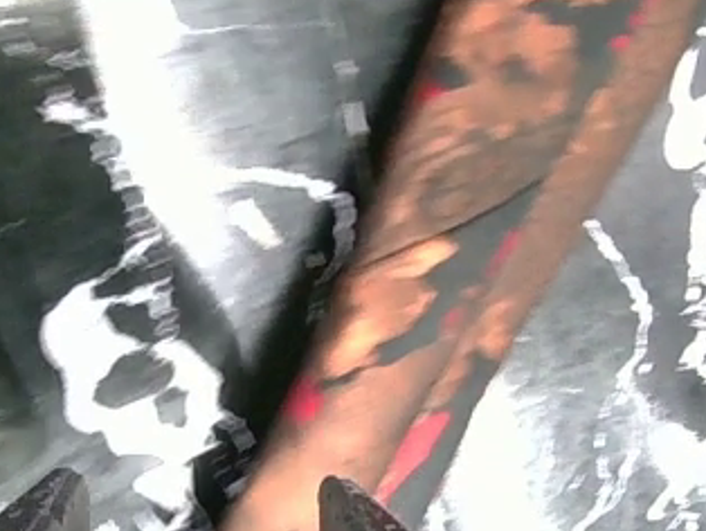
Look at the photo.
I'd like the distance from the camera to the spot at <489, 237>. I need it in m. It's about 0.163 m away.
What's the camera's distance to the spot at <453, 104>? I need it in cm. Looks like 15.5 cm.
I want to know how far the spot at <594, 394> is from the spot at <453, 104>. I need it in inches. Approximately 3.6 in.
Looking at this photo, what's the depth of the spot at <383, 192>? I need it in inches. Approximately 6.3 in.
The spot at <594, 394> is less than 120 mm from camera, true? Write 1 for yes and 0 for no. 0
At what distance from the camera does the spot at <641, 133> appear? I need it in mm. I'd say 190 mm.
